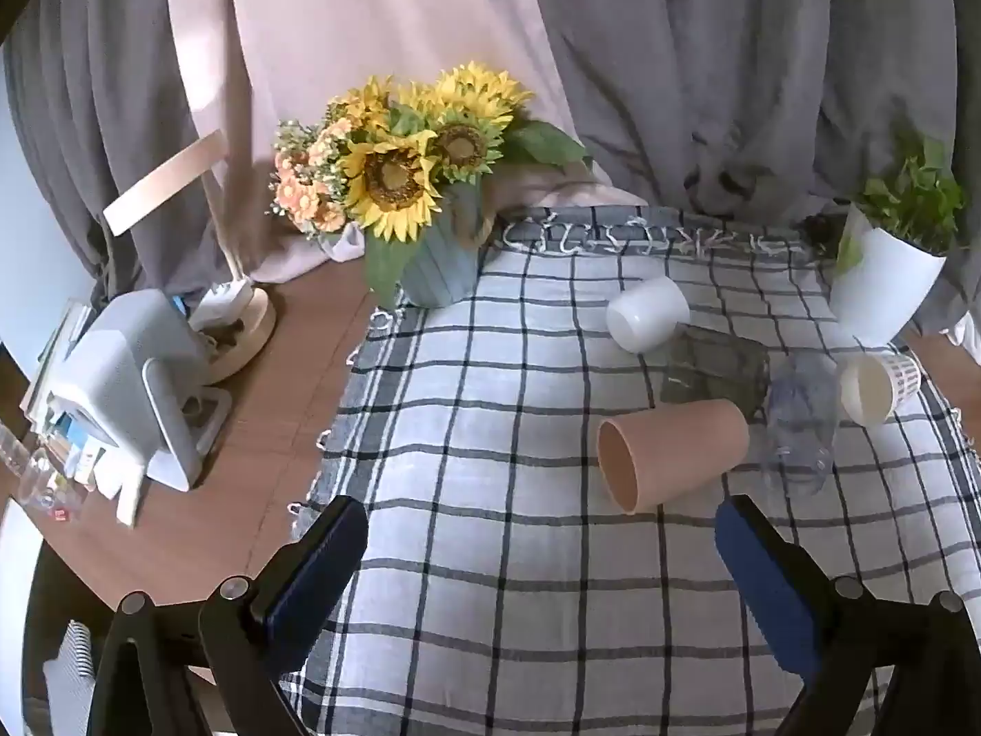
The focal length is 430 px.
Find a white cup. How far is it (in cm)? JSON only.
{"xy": [648, 313], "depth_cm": 39.3}
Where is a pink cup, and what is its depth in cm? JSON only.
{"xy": [674, 454], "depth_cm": 28.3}
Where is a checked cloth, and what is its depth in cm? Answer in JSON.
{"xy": [511, 531], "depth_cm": 31.5}
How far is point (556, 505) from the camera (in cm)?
32.7
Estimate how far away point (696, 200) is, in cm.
52.3
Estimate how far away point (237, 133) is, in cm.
43.9
